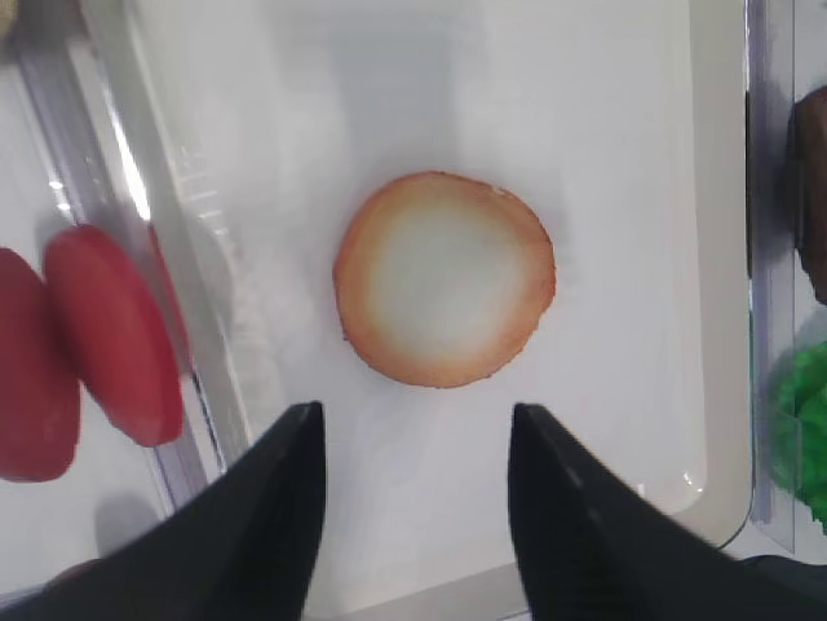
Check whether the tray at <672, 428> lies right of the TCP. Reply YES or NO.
YES
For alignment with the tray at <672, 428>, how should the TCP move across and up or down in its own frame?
13.6 cm right and 12.4 cm down.
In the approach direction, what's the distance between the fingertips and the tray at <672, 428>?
17.9 cm forward.
